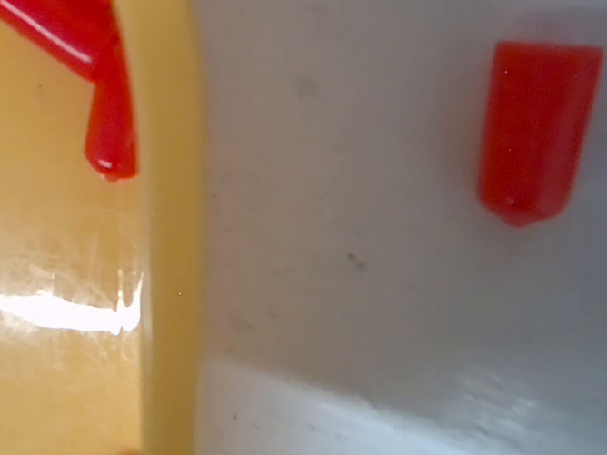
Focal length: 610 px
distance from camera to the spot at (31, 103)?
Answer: I'd say 10.4 centimetres.
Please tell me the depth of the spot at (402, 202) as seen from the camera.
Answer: About 10.9 centimetres from the camera.
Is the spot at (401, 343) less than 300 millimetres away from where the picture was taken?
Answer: Yep.
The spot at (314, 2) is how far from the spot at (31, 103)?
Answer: Roughly 5.2 centimetres.
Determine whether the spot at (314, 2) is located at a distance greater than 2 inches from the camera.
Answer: Yep.
